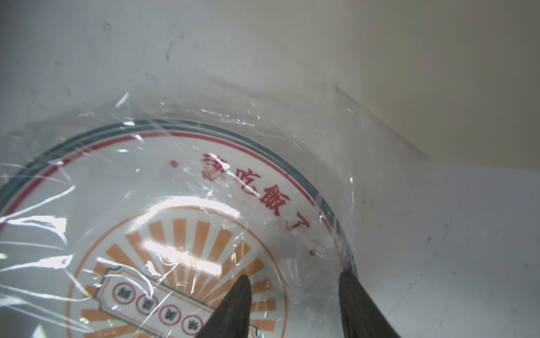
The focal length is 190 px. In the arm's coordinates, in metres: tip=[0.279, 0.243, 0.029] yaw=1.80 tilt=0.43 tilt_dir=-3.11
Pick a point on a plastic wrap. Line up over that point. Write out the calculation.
Plastic wrap: pixel (263, 114)
Going straight down, the gripper lands at: (272, 265)
Offset right in the picture ≈ -0.006 m
Offset up in the picture ≈ 0.079 m
Picture right, in the arm's axes = (cos(yaw), sin(yaw)) = (cos(1.80), sin(1.80)) = (-0.227, 0.974)
Picture up, in the arm's axes = (-sin(yaw), cos(yaw)) = (-0.974, -0.227)
Move = offset right × picture right + offset up × picture up = -0.006 × (-0.227, 0.974) + 0.079 × (-0.974, -0.227) = (-0.076, -0.024) m
Target = tip + move = (0.279, 0.243) + (-0.076, -0.024) = (0.203, 0.219) m
Length of the move = √((-0.076)² + (-0.024)²) = 0.080 m
Lined up to begin with (within 0.02 m)? 0.080 ≥ 0.02, so no
